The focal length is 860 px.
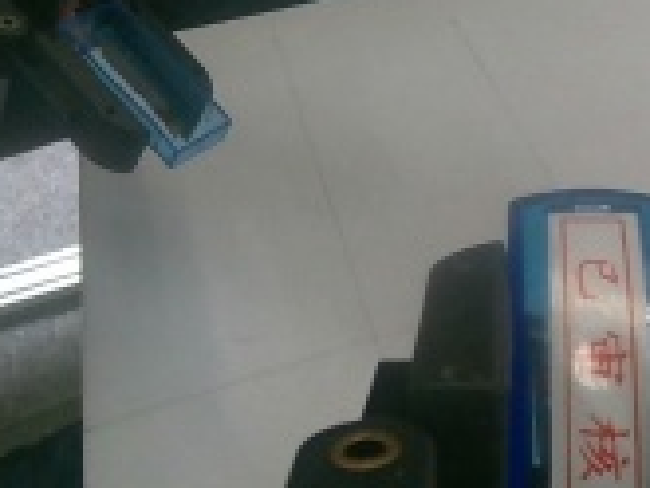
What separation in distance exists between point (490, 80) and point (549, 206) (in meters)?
0.341

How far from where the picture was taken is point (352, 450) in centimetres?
7.2

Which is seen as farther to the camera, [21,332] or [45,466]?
[21,332]

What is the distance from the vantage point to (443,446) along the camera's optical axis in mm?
75

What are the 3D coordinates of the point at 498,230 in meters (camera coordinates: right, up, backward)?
(0.072, 0.006, -0.348)

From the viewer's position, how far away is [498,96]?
0.409 metres

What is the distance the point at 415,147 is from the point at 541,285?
0.314 metres

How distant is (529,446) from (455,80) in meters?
0.361

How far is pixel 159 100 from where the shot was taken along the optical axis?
0.872ft

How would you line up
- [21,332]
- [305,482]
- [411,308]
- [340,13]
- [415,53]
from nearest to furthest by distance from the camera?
[305,482]
[411,308]
[415,53]
[340,13]
[21,332]

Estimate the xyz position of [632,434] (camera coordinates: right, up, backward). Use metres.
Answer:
(0.030, -0.019, -0.079)

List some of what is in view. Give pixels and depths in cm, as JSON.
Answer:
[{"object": "stamp", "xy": [596, 411], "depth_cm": 8.0}]

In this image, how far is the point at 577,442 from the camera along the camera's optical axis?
8.0cm

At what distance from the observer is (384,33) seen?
0.467 m

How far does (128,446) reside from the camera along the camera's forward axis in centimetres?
31.8

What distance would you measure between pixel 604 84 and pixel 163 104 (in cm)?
22.7

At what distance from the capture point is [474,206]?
36.1 centimetres

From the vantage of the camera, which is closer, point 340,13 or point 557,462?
point 557,462
